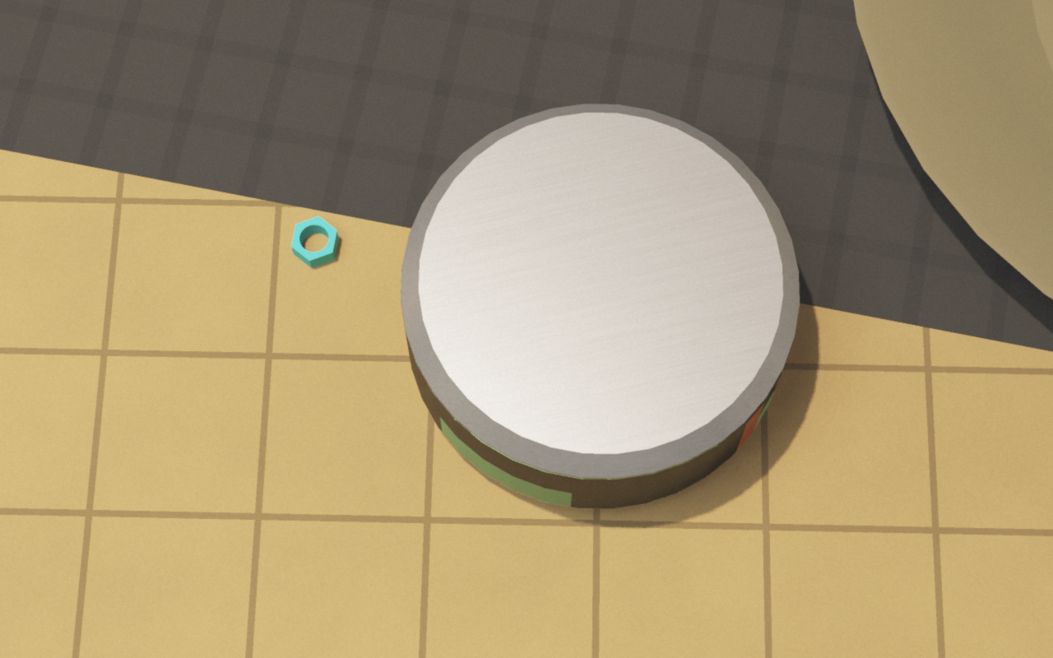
Prompt: is point (527, 252) further away than 20 cm from cam
Yes or no?
Response: yes

Prompt: is point (627, 289) further away than 20 cm from cam
Yes or no?
Response: yes

Prompt: is point (686, 447) further away than 77 cm from cam
Yes or no?
Response: no

Prompt: is the can at (598, 304) further away than 20 cm from cam
Yes or no?
Response: yes

Prompt: is the nut at (308, 229) further away than 100 cm from cam
Yes or no?
Response: no

